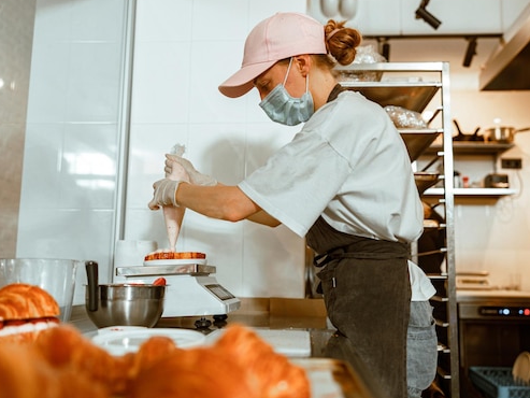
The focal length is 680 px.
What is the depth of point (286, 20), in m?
1.720
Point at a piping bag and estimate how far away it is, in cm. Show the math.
Pixel: (175, 211)
Opposite edges: (171, 251), (178, 144)
Size in the image = √((178 − 171)² + (251 − 144)²) = 107 px
Real size ≈ 30.0 cm
Depth = focal length × real size ÷ size in the image = 680 × 30.0 ÷ 107 = 190.7 cm
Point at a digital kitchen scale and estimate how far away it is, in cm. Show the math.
Pixel: (186, 289)
Opposite edges: (116, 268), (239, 307)
Size in the image = √((239 − 116)² + (307 − 268)²) = 129 px
Real size ≈ 32.0 cm
Depth = focal length × real size ÷ size in the image = 680 × 32.0 ÷ 129 = 168.7 cm
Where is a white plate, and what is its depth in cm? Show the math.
Pixel: (141, 336)
Opposite edges: (92, 341), (203, 336)
Size in the image = √((203 − 92)² + (341 − 336)²) = 111 px
Real size ≈ 19.5 cm
Depth = focal length × real size ÷ size in the image = 680 × 19.5 ÷ 111 = 119.5 cm
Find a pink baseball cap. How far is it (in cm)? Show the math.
Pixel: (274, 47)
Opposite edges: (218, 88), (315, 19)
Size in the image = √((315 − 218)² + (88 − 19)²) = 119 px
Real size ≈ 30.4 cm
Depth = focal length × real size ÷ size in the image = 680 × 30.4 ÷ 119 = 173.7 cm
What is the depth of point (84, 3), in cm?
219.0
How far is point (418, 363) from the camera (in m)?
1.832
